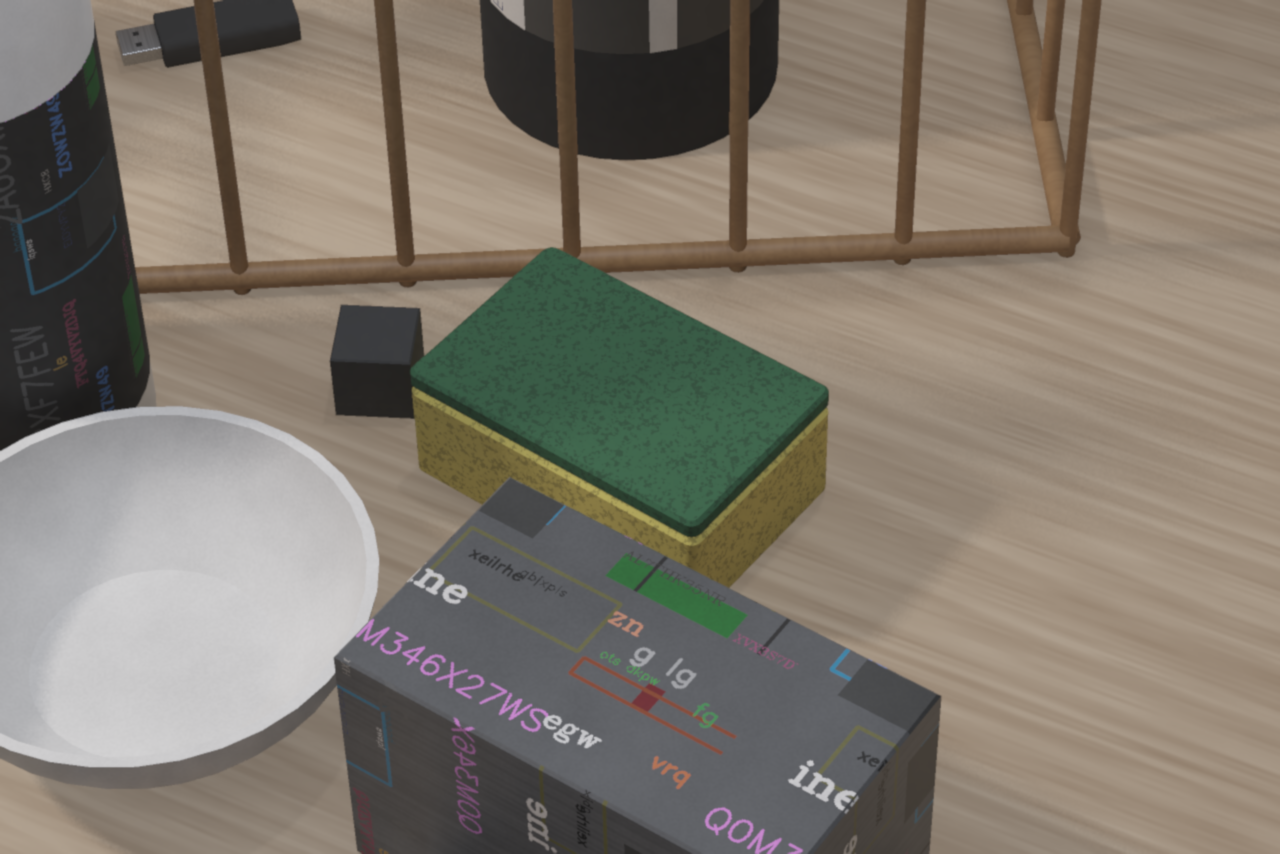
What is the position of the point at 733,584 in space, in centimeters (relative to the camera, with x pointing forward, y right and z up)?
(87.8, 2.4, -4.0)

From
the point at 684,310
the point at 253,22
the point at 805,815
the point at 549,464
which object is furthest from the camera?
the point at 253,22

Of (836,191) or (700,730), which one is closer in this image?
(700,730)

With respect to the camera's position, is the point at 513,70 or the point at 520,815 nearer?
the point at 520,815

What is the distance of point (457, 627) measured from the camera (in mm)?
772

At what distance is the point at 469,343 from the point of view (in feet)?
2.906

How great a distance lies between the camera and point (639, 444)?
86.0 cm

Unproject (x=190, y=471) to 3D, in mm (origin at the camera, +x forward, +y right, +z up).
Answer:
(879, -115, -11)

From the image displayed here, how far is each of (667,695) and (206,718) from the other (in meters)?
0.143

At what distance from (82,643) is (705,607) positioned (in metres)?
0.178

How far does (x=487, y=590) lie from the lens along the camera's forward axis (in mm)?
780

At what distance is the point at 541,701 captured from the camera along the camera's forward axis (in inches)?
29.81

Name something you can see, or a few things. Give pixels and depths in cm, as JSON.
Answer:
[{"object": "sponge", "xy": [623, 416], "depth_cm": 86.7}, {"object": "bowl", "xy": [170, 593], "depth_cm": 87.3}]

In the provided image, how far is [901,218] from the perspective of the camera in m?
0.947

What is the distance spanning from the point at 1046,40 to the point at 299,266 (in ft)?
0.721

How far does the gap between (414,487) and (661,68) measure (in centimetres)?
14.9

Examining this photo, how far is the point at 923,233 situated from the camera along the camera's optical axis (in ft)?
3.135

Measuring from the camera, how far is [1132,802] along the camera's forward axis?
82.7 centimetres
